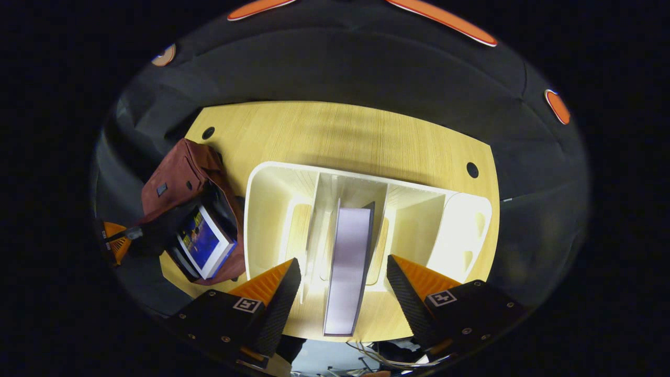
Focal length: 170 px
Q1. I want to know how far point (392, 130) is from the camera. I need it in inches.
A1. Approximately 16.3 in.

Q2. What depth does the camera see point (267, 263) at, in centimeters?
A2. Approximately 28.4 cm.

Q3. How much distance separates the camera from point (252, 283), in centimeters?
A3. Approximately 9.4 cm.

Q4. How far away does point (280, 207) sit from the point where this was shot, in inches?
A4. Approximately 12.6 in.

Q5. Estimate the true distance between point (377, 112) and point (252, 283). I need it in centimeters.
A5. Approximately 51.3 cm.

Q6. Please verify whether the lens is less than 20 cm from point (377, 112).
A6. Nope.

